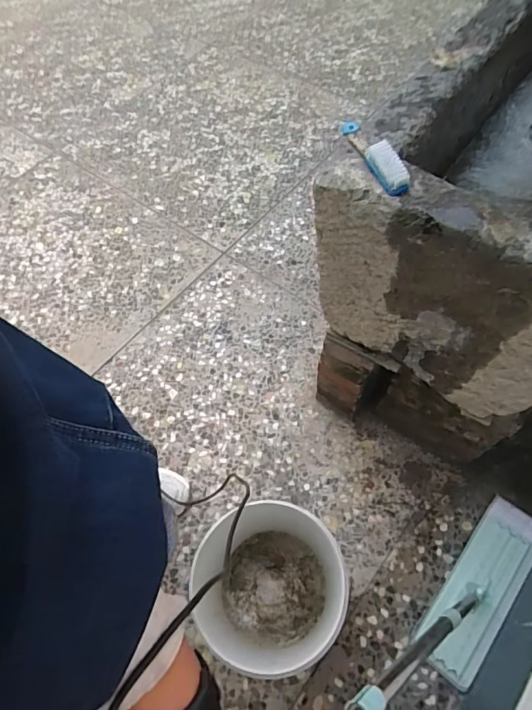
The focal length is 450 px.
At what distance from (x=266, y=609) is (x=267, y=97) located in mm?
1931

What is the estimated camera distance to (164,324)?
1.361m

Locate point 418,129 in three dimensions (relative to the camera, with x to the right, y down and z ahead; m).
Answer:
(0.220, -0.325, 0.655)

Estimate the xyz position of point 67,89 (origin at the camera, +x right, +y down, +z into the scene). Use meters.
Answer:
(-0.886, -1.184, 2.026)

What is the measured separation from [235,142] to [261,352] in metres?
0.987

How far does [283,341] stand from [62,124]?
1416mm

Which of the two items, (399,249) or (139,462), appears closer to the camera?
(139,462)

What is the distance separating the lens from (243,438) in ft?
3.857

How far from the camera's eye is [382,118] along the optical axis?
2.221 feet

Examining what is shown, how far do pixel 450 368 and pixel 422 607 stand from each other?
55.6 centimetres

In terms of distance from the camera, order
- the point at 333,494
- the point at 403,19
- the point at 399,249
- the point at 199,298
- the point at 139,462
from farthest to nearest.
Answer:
the point at 403,19 → the point at 199,298 → the point at 333,494 → the point at 399,249 → the point at 139,462

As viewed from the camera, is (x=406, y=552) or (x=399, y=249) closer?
(x=399, y=249)

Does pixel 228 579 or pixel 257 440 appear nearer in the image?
pixel 228 579

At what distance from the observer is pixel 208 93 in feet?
6.421

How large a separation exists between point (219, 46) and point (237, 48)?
0.424ft

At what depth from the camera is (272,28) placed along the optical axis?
2282 mm

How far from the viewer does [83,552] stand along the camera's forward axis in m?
0.242

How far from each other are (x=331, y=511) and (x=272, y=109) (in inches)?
64.13

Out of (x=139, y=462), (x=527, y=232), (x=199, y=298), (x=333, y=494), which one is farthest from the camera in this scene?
(x=199, y=298)

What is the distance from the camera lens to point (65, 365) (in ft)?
1.002

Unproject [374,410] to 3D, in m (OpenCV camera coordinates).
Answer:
(0.273, 0.139, 1.141)

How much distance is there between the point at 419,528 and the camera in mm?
1037

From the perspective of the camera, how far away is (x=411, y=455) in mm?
1118
